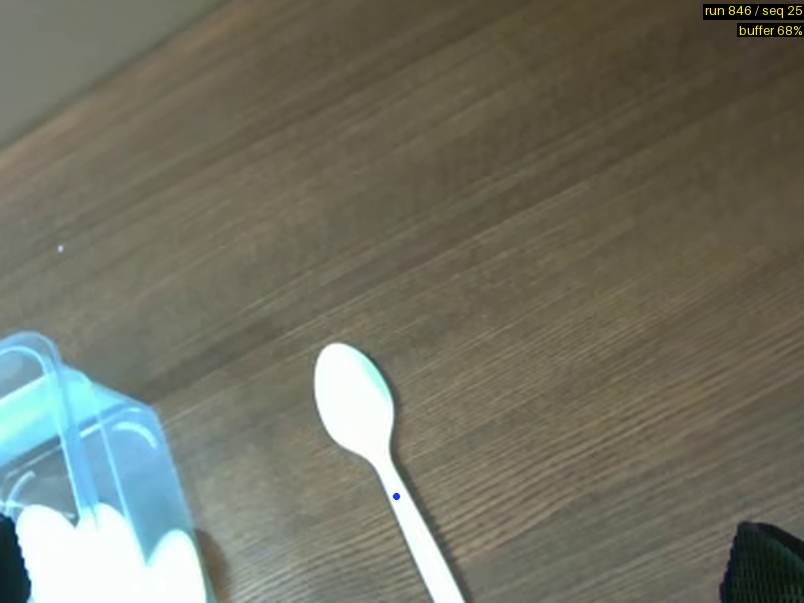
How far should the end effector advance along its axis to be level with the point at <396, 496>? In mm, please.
Approximately 204mm.
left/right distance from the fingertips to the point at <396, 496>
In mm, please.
Right: 10mm.
